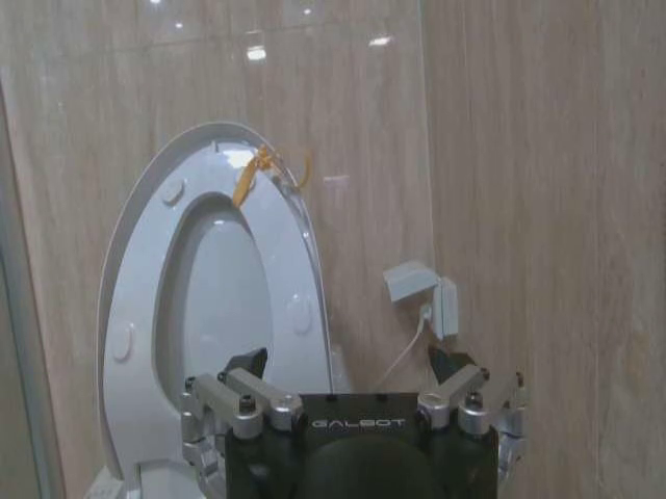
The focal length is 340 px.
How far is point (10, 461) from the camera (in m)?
0.837
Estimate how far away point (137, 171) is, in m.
0.865
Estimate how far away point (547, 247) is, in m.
0.470
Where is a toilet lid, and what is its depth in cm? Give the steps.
Pixel: (209, 281)
Edge pixels: (98, 309), (320, 281)
Apparent size = sqrt((320 - 98)^2 + (309 - 281)^2) = 224 px
True size ≈ 38.1 cm
Depth = focal length * true size / apparent size = 340 * 38.1 / 224 = 57.8 cm
